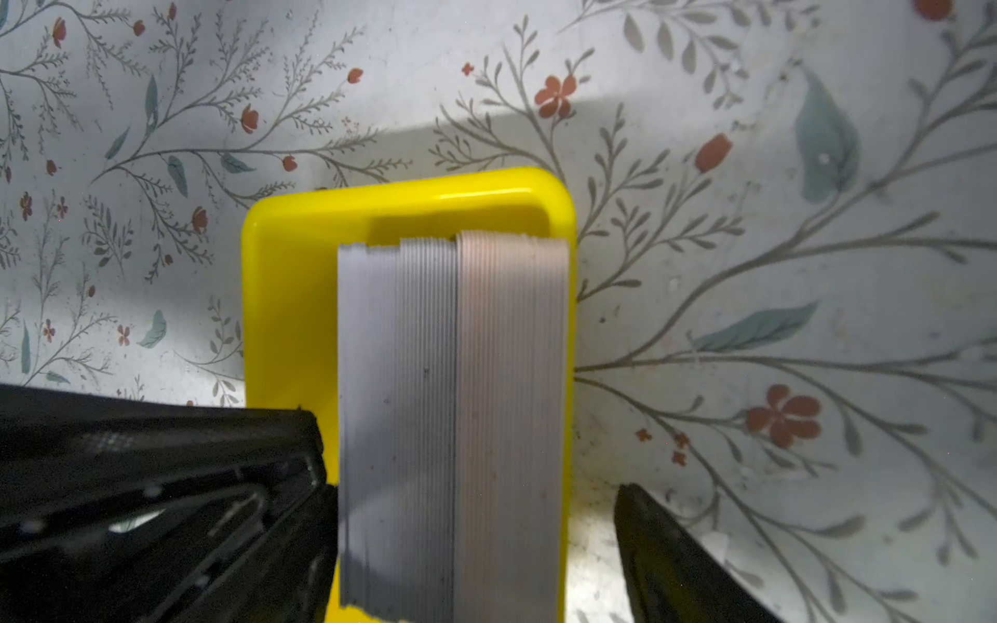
the yellow plastic tray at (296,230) target offset from the fingertips ... left by 2 inches / up by 2 inches / forward by 2 inches
